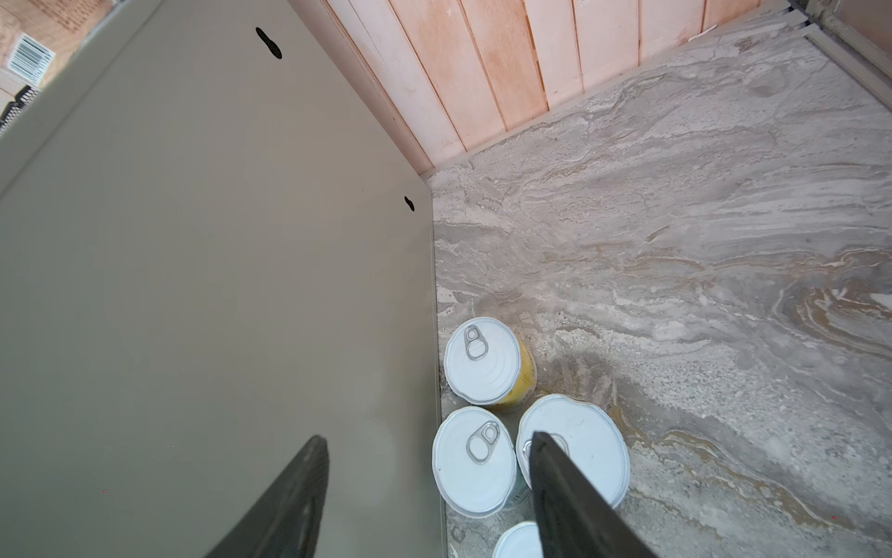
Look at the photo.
The physical width of the plain-lidded tin near <481, 485> comes out to 72mm.
The depth at the plain-lidded tin near <481, 485> is 246mm.
